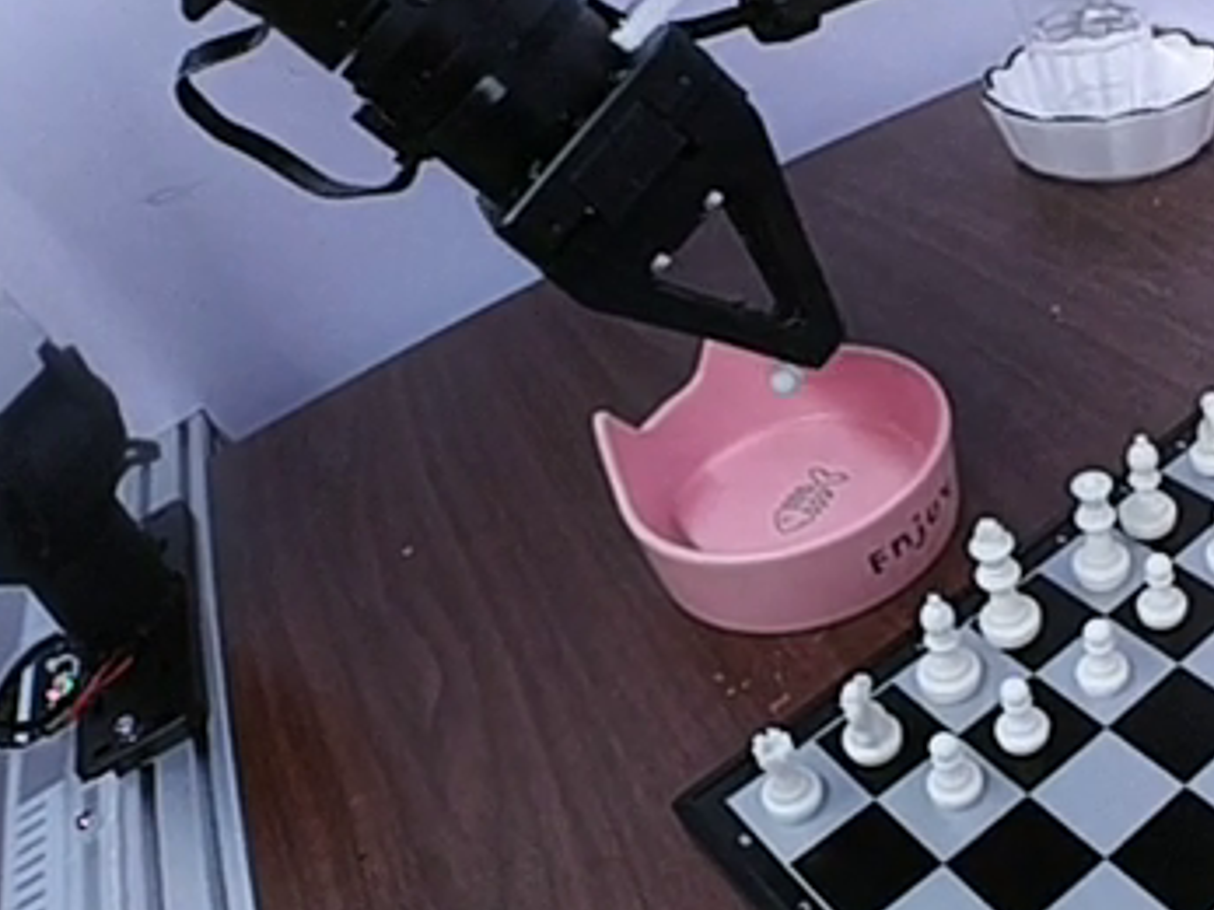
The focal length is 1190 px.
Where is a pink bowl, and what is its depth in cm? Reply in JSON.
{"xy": [816, 484], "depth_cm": 46.6}
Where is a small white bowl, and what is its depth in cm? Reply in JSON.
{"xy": [1135, 145], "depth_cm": 58.5}
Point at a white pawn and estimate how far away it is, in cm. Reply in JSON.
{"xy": [1103, 558], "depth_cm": 37.5}
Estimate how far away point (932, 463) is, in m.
0.41
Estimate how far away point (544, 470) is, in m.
0.55
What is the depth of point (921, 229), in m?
0.62
